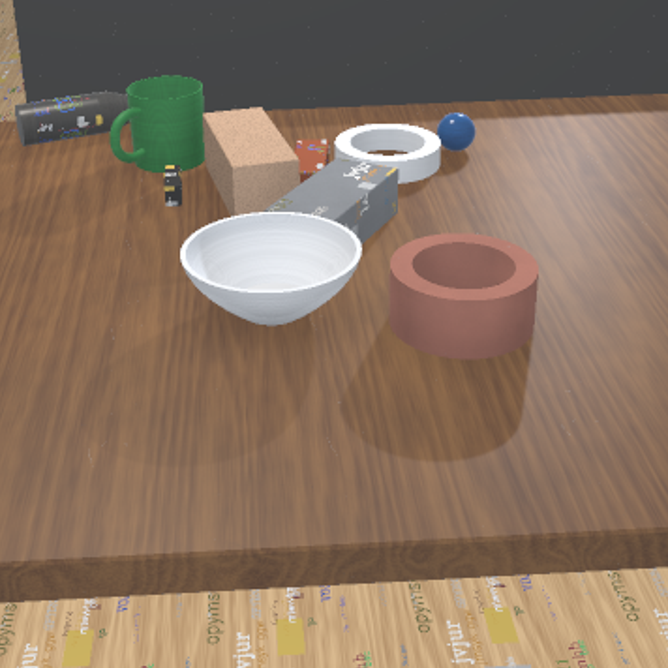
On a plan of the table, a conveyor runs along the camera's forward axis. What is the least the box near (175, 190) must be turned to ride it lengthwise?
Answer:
approximately 7°
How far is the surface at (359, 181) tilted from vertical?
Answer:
approximately 90°
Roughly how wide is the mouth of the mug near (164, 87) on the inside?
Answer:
approximately 2.9 inches
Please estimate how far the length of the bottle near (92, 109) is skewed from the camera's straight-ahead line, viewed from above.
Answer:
approximately 65°
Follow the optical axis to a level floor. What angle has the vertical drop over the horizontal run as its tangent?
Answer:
approximately 31°
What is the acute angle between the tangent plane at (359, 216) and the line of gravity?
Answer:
approximately 1°
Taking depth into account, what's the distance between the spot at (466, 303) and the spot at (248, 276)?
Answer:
approximately 7.7 inches
